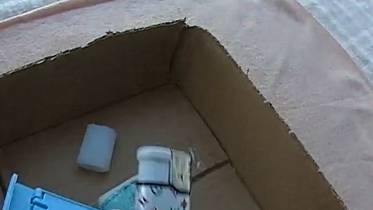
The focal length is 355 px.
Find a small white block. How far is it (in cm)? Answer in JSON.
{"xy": [96, 148], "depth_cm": 22.8}
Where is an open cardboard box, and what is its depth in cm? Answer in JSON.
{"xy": [69, 59], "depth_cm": 20.9}
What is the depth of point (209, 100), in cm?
25.8
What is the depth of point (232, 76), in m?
0.232
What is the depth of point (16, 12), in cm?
30.2
